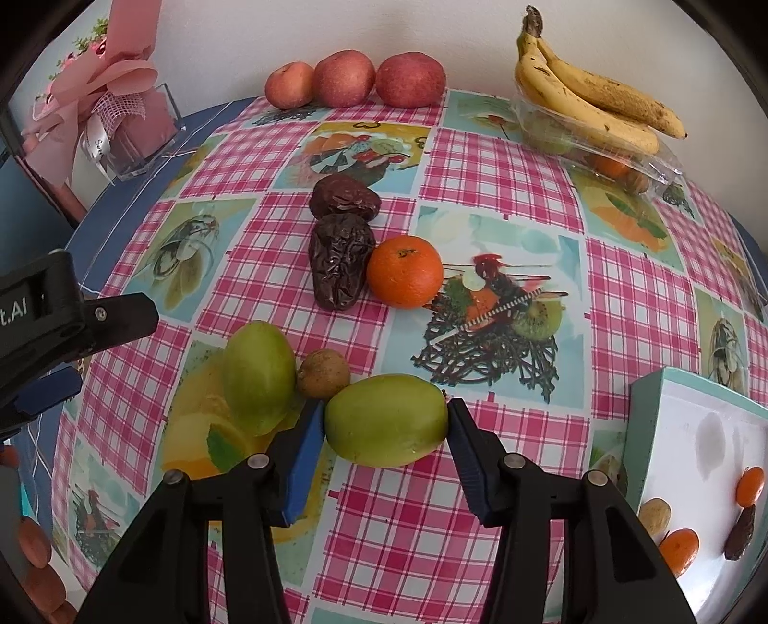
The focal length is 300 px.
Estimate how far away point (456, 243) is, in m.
0.17
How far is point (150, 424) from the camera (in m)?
0.14
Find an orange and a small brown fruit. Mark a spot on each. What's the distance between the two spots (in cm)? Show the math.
Orange: at (403, 276), depth ≈ 13.7 cm
Small brown fruit: at (324, 373), depth ≈ 12.7 cm
Difference in the image plane ≈ 5.7 cm
Depth difference = 13.7 − 12.7 = 1.0 cm
Distance = √(difference in the image plane² + depth difference²) = √(5.7² + 1.0²) = 5.8 cm
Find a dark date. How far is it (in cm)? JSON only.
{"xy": [342, 241], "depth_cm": 14.8}
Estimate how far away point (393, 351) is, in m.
0.15
